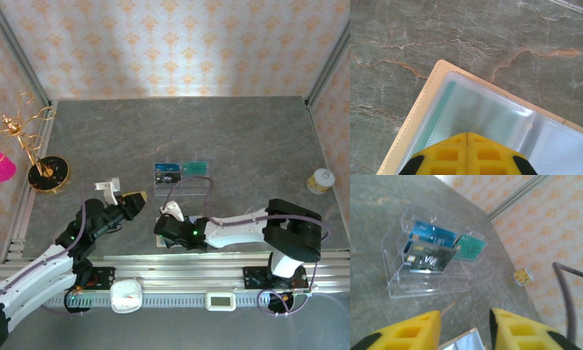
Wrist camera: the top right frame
**Question:** How far does the teal-green credit card at [435, 120] lie from the point of view of this shot?
**Answer:** I'd say 110 mm.

**Question:** Say whether the tan card holder at [418, 109] is located less than 50 mm from the camera that shot this.
**Answer:** No.

**Question:** In terms of distance to the camera, which is greater: point [402, 79] or point [449, 152]?
**Answer:** I think point [402, 79].

**Question:** What's the camera's distance to point [510, 17]?
**Answer:** It's about 119 mm away.

**Question:** I want to know how far point [527, 13] is from the camera.
**Answer:** It's roughly 118 mm from the lens.

**Question:** Estimate how far from the lens point [524, 43] is.
**Answer:** It's about 114 mm away.

**Question:** Less than 280 mm between the lens and point [380, 110]?
**Answer:** Yes.

